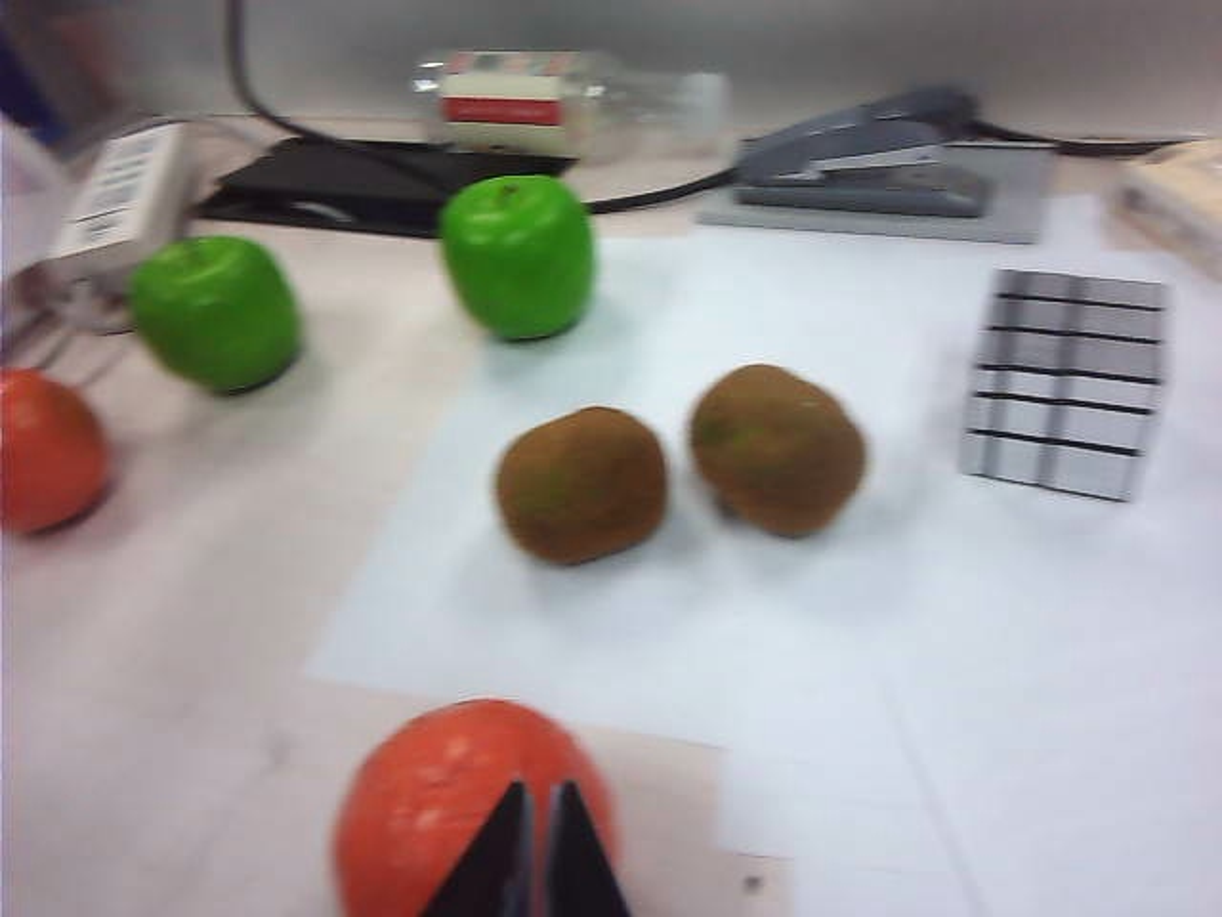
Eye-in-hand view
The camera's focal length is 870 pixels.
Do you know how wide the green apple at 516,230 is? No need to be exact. Probably around 7 cm.
